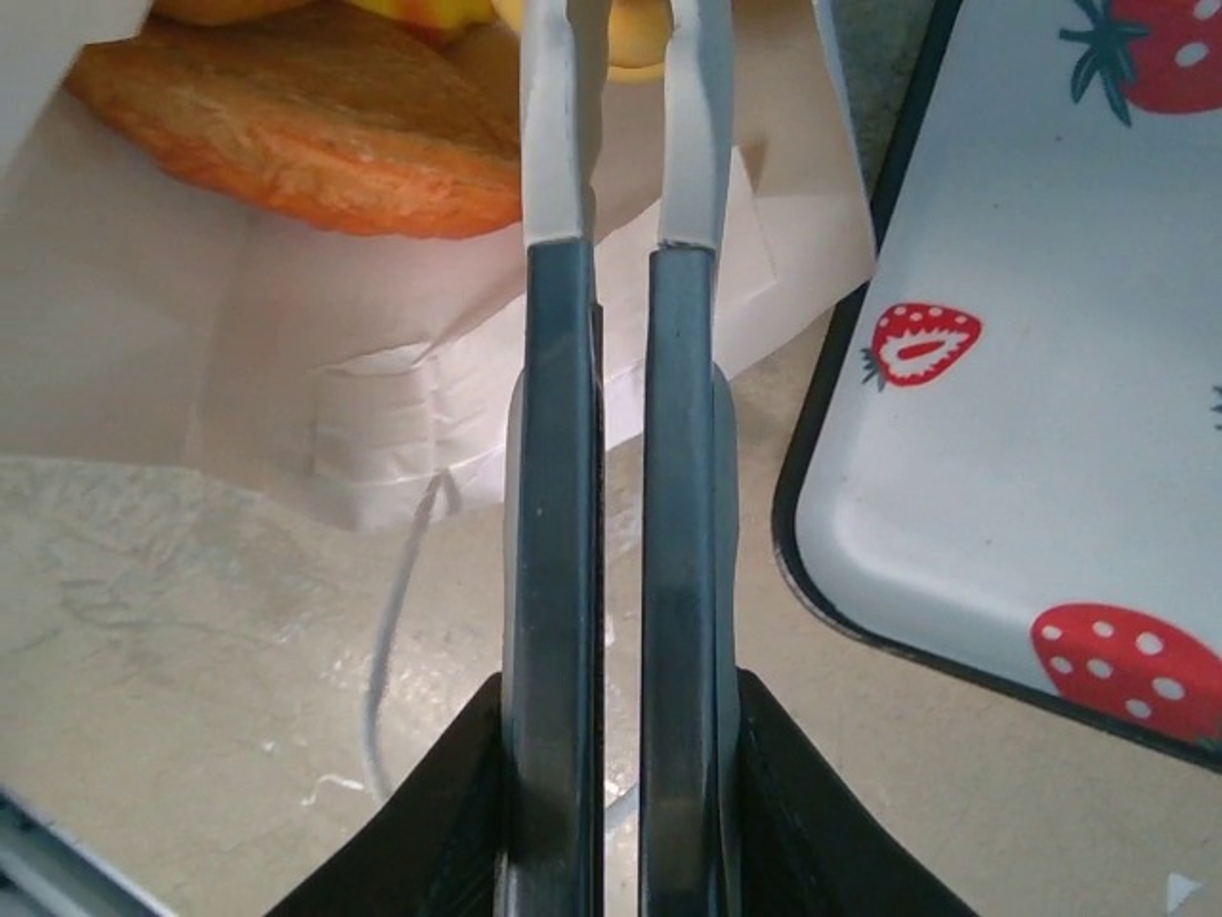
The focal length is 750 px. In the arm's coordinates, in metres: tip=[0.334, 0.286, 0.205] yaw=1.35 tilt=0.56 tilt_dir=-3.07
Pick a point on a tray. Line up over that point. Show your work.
Tray: pixel (1032, 421)
Going straight down, the gripper lands at: (622, 709)
Offset right in the image ≈ 0.112 m
Offset up in the image ≈ 0.053 m
Image right, in the arm's axes = (cos(yaw), sin(yaw)) = (cos(1.35), sin(1.35)) = (0.219, 0.976)
Image up, in the arm's axes = (-sin(yaw), cos(yaw)) = (-0.976, 0.219)
Move = offset right × image right + offset up × image up = 0.112 × (0.219, 0.976) + 0.053 × (-0.976, 0.219) = (-0.027, 0.121) m
New position = tip + move = (0.334, 0.286) + (-0.027, 0.121) = (0.307, 0.407) m
Distance to move = √((-0.027)² + 0.121²) = 0.124 m
Already lined up (within 0.02 m)? 0.124 ≥ 0.02, so no
